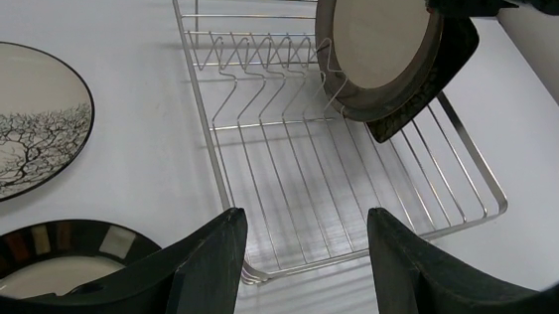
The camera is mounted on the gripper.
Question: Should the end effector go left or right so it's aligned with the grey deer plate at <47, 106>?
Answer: Left

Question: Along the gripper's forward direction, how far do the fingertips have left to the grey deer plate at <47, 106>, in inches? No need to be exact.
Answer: 10 in

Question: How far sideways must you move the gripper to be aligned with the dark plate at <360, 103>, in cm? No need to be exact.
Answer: 6 cm to the right

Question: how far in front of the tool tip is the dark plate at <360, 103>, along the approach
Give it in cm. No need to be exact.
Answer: 30 cm

